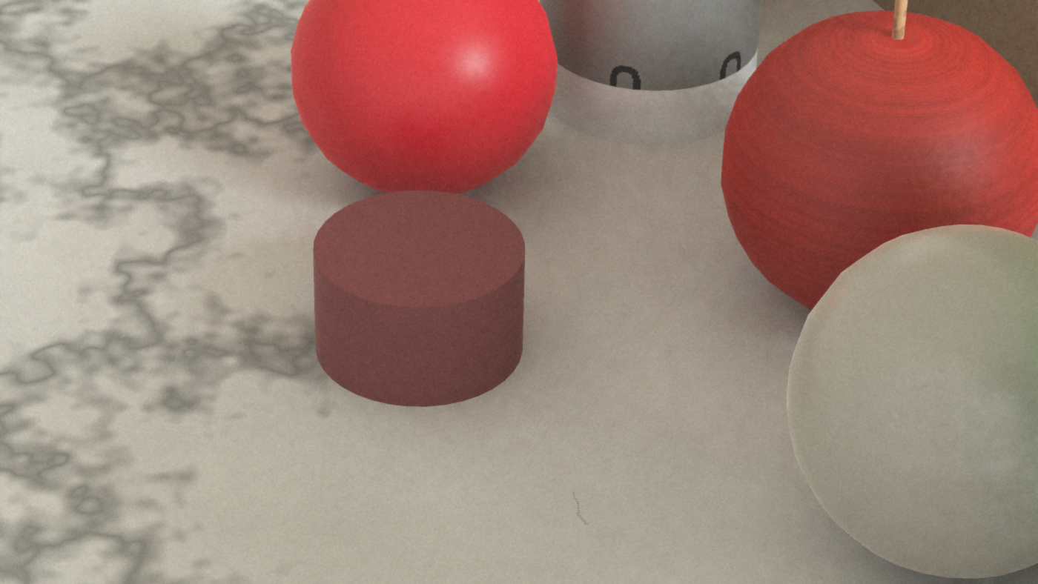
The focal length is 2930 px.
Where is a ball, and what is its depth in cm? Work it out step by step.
Pixel: (927, 401)
Edge pixels: (912, 233), (912, 569)
Apparent size = 569 - 233 = 336 px
True size ≈ 6.2 cm
Depth = focal length * true size / apparent size = 2930 * 6.2 / 336 = 54.1 cm
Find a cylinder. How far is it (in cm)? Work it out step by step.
Pixel: (419, 297)
Edge pixels: (314, 298), (523, 298)
Apparent size = 523 - 314 = 209 px
True size ≈ 4.3 cm
Depth = focal length * true size / apparent size = 2930 * 4.3 / 209 = 60.3 cm
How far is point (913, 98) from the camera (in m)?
0.594
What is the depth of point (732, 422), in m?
0.602
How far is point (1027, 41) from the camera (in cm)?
69.1
